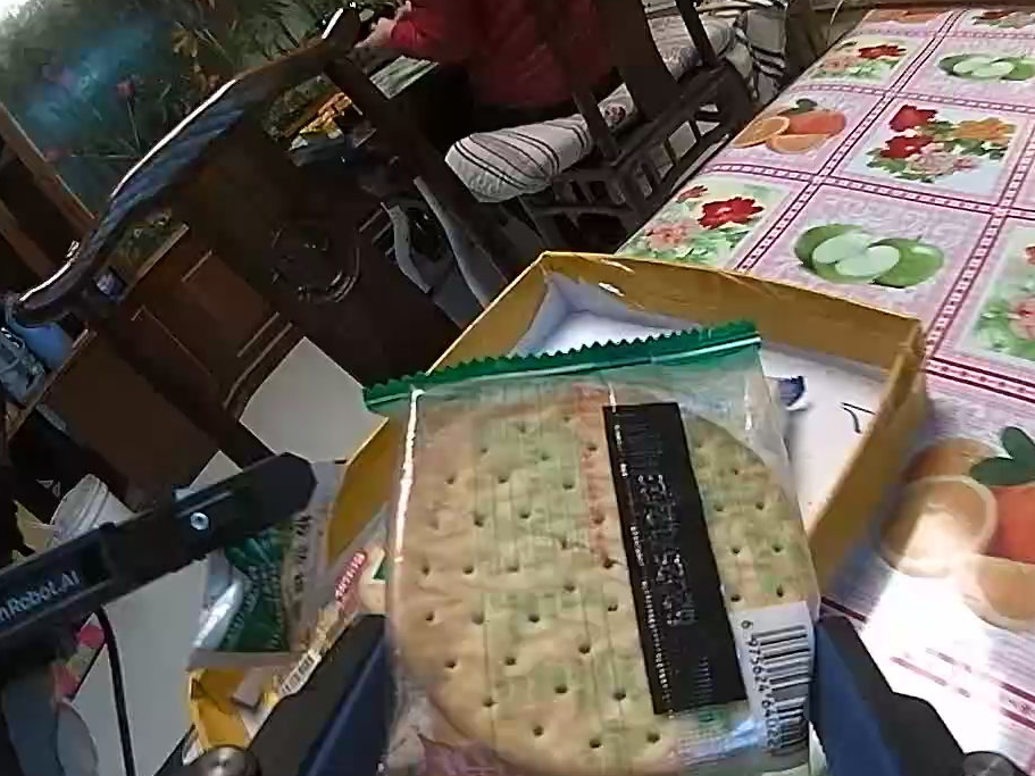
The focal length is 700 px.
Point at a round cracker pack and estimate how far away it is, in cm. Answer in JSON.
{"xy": [604, 582], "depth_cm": 10.7}
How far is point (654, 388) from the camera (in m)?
0.127
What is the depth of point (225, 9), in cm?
217.7
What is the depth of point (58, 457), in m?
2.261
